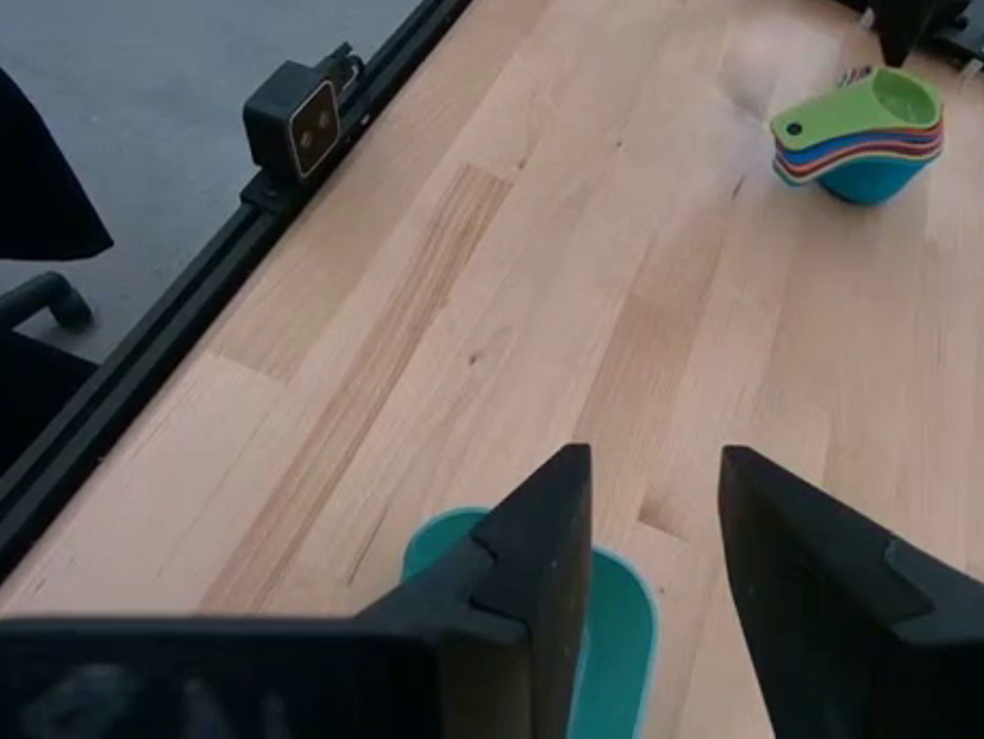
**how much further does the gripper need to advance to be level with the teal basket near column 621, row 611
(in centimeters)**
14.0 cm along the approach axis.

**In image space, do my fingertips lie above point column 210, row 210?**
No.

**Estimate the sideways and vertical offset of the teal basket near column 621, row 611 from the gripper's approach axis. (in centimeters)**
It's 0.2 cm to the right and 15.2 cm down.

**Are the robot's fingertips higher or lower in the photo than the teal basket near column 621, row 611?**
The robot's fingertips are higher in the photo.

